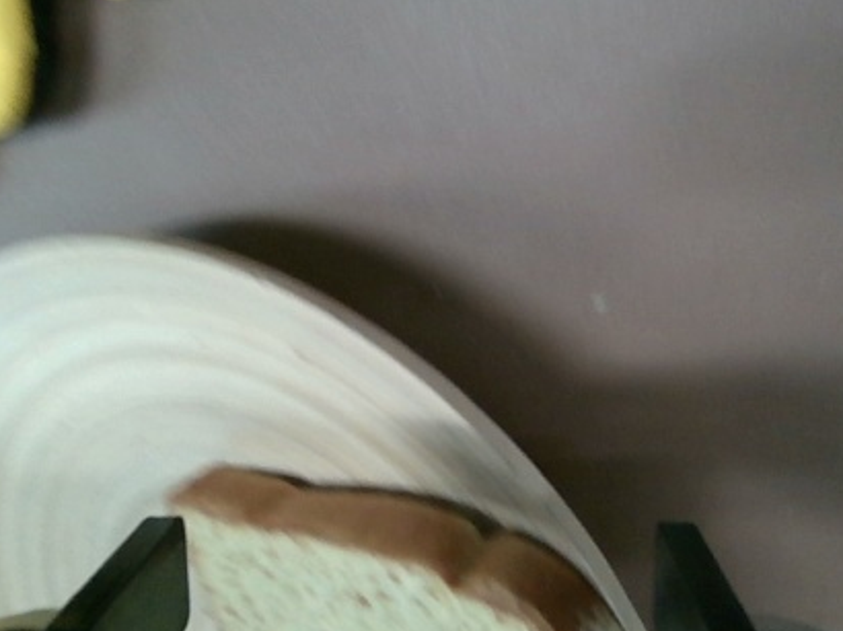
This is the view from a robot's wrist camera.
Which side of the plate at (x=70, y=375) do I nudge, left or right, so it ends up closer to the middle of the image?
Answer:
left
To slide the plate at (x=70, y=375) toward the centre of the photo, which side of it should I push, left or right?
Answer:
left
